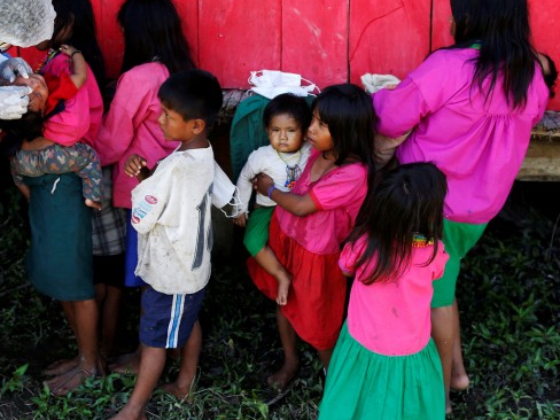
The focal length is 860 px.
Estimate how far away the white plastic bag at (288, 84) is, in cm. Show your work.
Edges: (248, 83), (319, 88)
Real span ≈ 28.8 cm
Apparent span = √((319 − 248)² + (88 − 83)²) = 71 px
Distance = focal length × real span ÷ apparent span = 860 × 28.8 ÷ 71 = 348.8 cm
